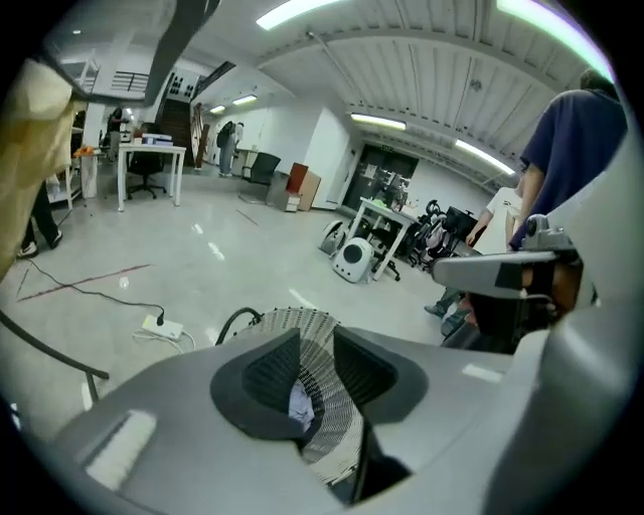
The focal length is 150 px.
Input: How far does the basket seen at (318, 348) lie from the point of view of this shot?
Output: about 19.0 inches
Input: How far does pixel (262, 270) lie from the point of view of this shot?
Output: about 45.2 inches
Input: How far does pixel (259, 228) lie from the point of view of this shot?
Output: about 71.2 inches
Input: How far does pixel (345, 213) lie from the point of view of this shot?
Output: about 203.9 inches
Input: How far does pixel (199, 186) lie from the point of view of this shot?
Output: about 96.1 inches
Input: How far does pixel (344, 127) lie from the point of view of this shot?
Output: about 126.5 inches
